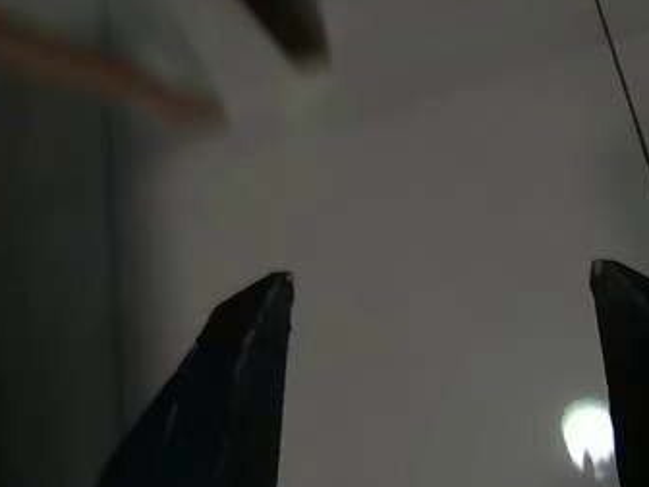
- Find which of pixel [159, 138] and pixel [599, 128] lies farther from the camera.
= pixel [159, 138]
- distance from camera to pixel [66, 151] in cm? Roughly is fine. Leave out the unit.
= 91
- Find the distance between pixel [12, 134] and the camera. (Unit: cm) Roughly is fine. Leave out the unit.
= 95
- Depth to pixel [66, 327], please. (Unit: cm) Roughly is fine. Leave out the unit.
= 86
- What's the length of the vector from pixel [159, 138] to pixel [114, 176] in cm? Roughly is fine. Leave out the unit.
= 6
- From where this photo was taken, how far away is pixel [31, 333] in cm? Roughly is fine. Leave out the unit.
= 87
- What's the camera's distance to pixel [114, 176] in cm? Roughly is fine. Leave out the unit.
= 88
